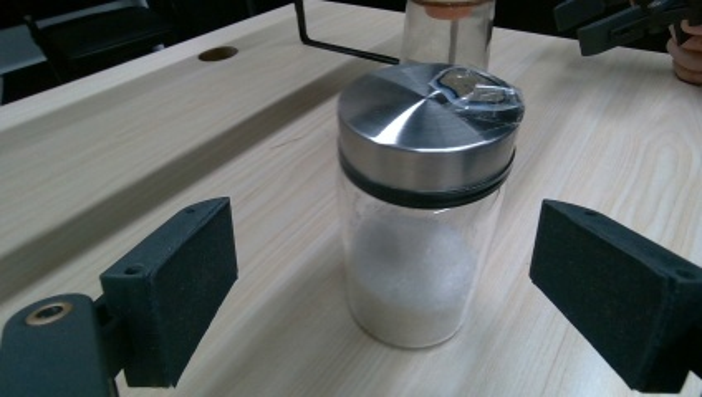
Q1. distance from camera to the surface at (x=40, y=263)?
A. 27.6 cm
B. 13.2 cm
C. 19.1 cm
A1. C

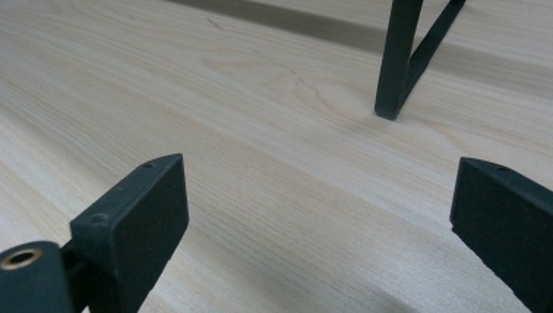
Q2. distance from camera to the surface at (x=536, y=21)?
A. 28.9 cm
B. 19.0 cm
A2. B

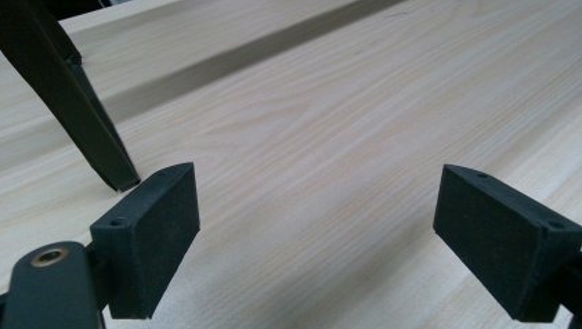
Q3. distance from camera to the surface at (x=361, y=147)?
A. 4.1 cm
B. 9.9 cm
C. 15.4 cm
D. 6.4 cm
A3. C

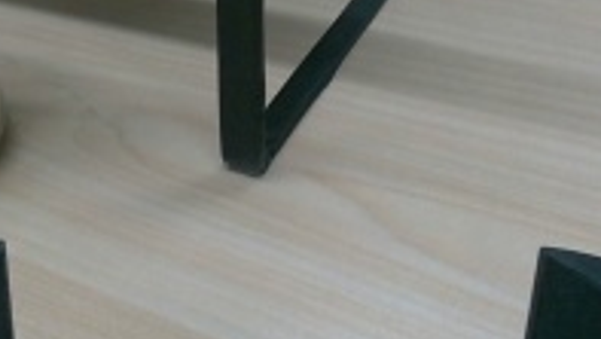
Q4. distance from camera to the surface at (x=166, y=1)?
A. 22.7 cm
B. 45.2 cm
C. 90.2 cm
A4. A

